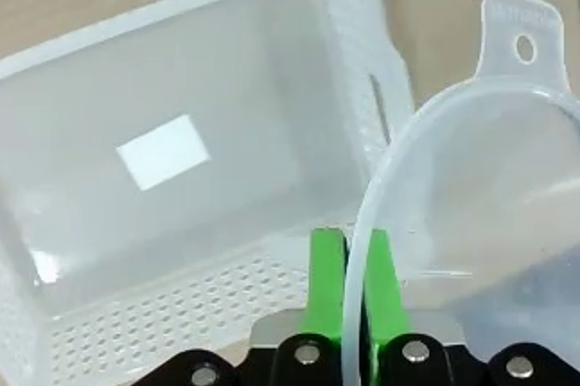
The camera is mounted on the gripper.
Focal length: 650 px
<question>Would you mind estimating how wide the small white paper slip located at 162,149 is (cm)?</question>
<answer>Somewhere near 3.4 cm.</answer>
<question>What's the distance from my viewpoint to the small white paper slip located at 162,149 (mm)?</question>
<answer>It's 411 mm away.</answer>
